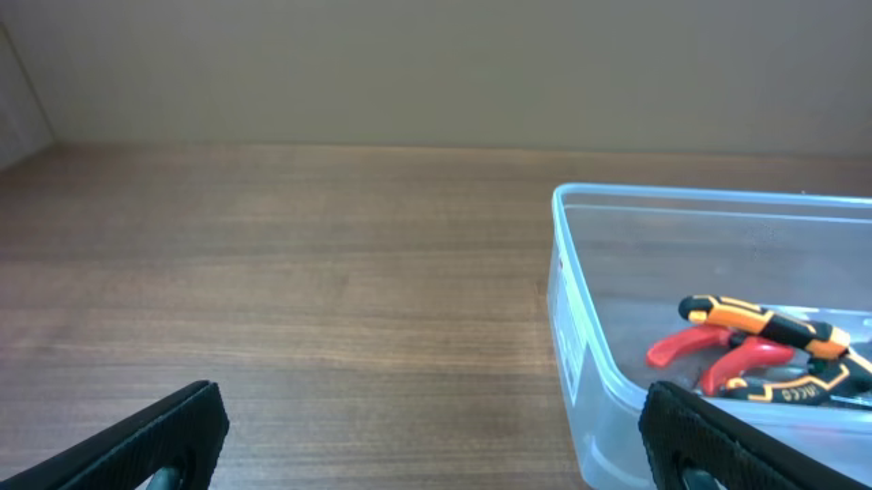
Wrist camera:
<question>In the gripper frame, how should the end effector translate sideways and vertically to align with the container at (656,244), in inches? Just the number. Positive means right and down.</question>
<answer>6.4, 2.8</answer>
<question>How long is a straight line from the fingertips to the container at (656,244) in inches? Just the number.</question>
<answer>11.4</answer>
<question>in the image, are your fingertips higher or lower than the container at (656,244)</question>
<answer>lower</answer>
